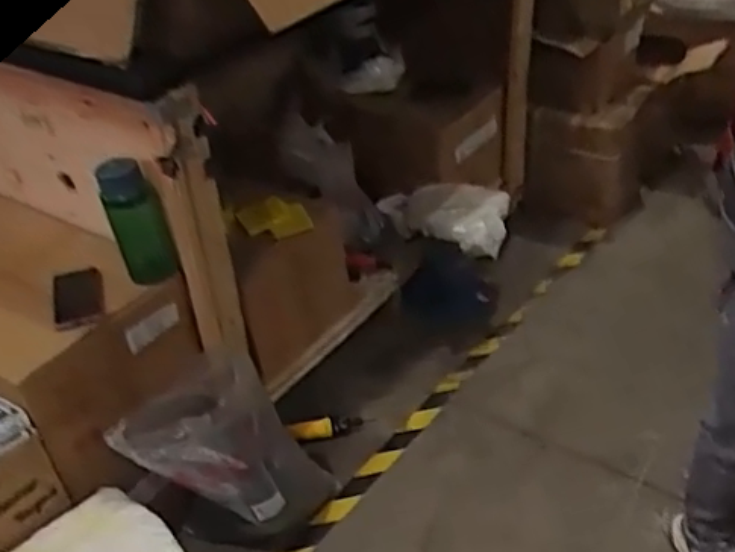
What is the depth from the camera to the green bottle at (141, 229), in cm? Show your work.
Edge pixels: (114, 157), (161, 282)
Physical size across the line of sight ~ 21.8 cm
Apparent size = sqrt((161 - 114)**2 + (282 - 157)**2) = 134 px
Focal length ~ 840 px
Distance from the camera = focal length * physical size / apparent size = 840 * 21.8 / 134 = 136.7 cm
